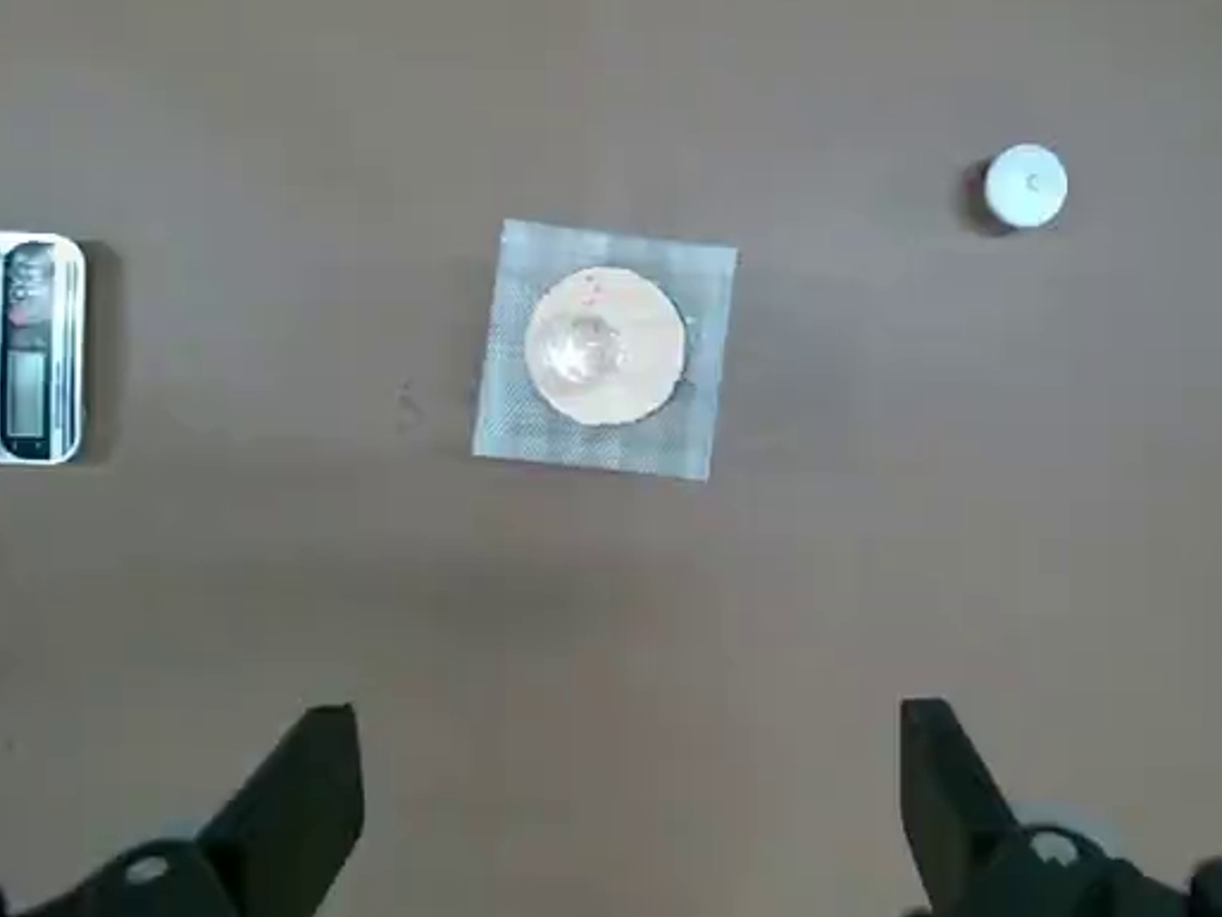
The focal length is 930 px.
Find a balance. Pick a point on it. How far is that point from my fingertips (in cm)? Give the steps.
Where the fingertips would meet: at (638, 707), depth ≈ 15.6 cm
Balance: at (5, 298), depth ≈ 57.9 cm
Ahead = object depth − fingertip depth = 57.9 − 15.6 = 42.3 cm
Right of the fingertips ≈ -42.4 cm
Down from the fingertips ≈ -10.9 cm
Total distance = √(ahead² + right² + down²) = √(42.3² + (-42.4)² + (-10.9)²) = 60.9 cm
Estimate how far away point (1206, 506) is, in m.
0.616
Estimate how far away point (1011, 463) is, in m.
0.614
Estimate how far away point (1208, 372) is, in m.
0.613
